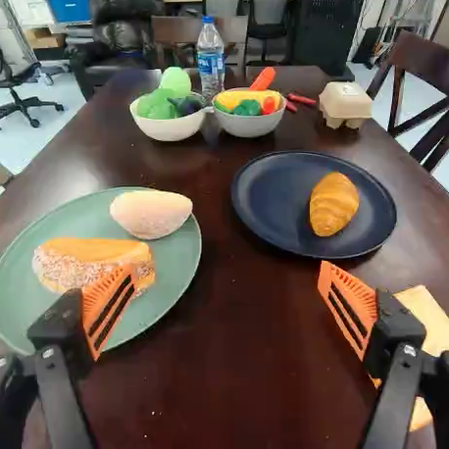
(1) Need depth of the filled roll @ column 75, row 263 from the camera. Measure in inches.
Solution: The z-distance from the camera to the filled roll @ column 75, row 263 is 9.4 in.
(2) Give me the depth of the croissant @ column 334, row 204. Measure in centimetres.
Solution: The depth of the croissant @ column 334, row 204 is 32.8 cm.
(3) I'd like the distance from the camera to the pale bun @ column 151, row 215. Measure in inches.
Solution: From where the picture was taken, the pale bun @ column 151, row 215 is about 12.1 in away.
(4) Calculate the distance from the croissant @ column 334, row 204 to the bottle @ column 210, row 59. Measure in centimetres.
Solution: From the croissant @ column 334, row 204 to the bottle @ column 210, row 59 it is 46.2 cm.
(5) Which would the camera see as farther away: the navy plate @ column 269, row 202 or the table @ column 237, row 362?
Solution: Out of the navy plate @ column 269, row 202 and the table @ column 237, row 362, the one further from the camera is the navy plate.
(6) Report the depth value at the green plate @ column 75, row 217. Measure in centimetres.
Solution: The green plate @ column 75, row 217 has a depth from the camera of 35.8 cm.
